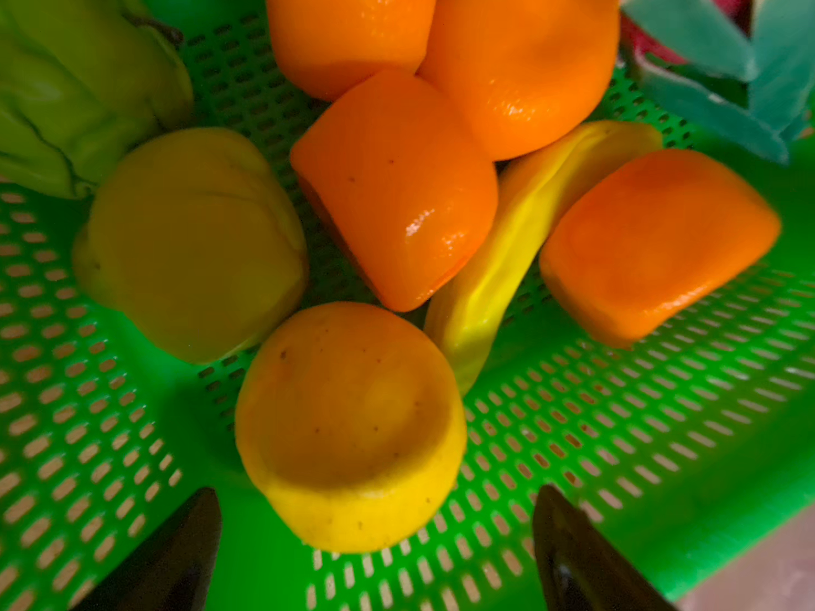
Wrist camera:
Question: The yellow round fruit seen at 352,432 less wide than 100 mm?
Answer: Yes

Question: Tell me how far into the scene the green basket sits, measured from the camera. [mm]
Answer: 110 mm

